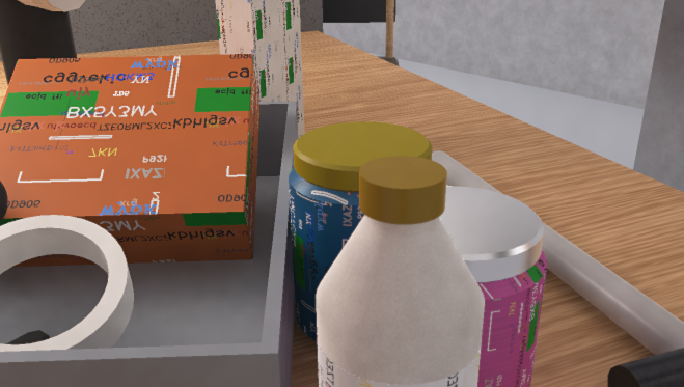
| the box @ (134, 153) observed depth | 48.6cm |
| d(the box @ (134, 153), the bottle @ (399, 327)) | 32.1cm |
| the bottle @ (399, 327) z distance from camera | 22.4cm |
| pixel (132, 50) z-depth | 120.6cm |
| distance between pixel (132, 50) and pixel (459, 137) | 70.4cm |
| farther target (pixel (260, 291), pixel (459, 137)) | pixel (459, 137) |
